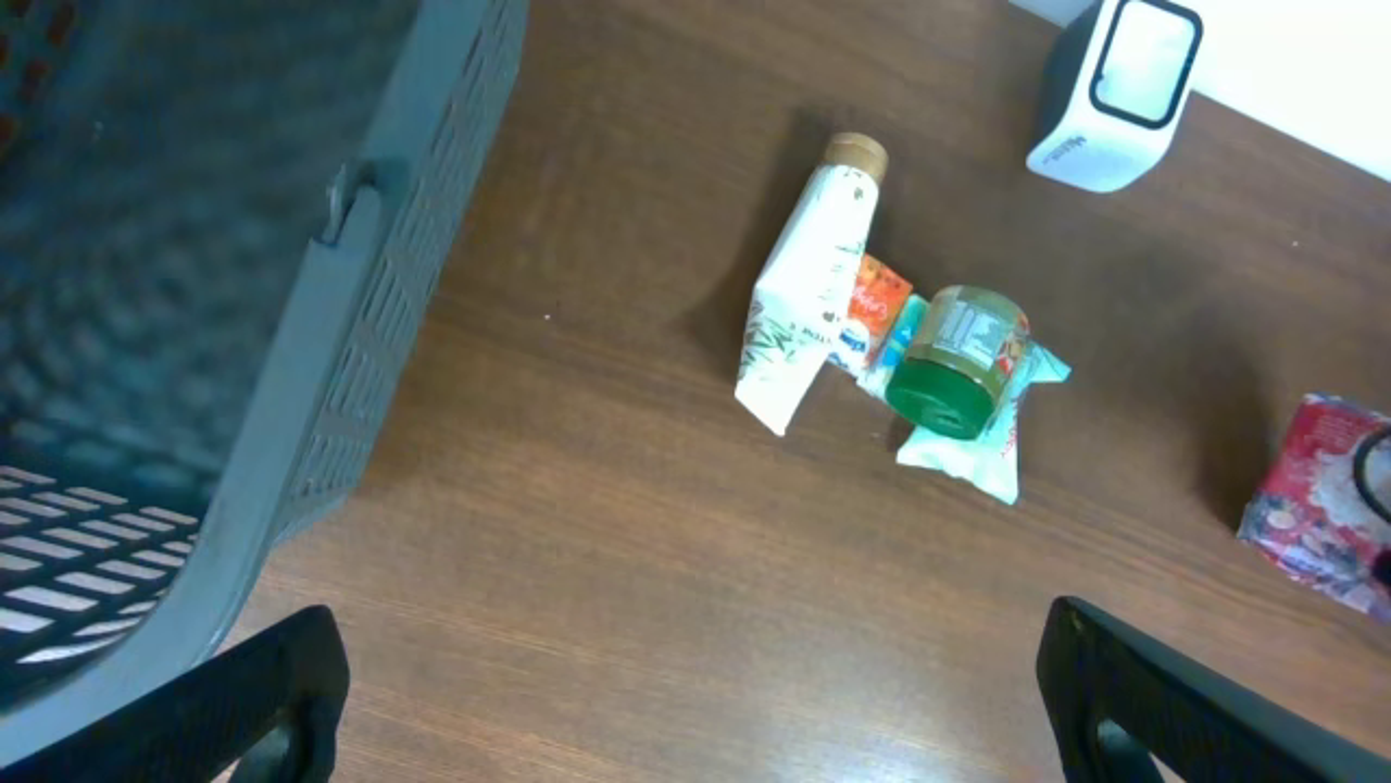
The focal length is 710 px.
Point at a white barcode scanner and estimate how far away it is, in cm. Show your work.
Location: (1122, 57)
Edge pixels: (1047, 75), (1181, 109)
Apparent span = sqrt((1181 - 1047)**2 + (109 - 75)**2) = 138 px
Physical span ~ 10.0 cm
Depth = focal length * physical span / apparent span = 710 * 10.0 / 138 = 51.4 cm
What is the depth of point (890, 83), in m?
0.55
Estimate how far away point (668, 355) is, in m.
0.48
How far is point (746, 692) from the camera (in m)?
0.47
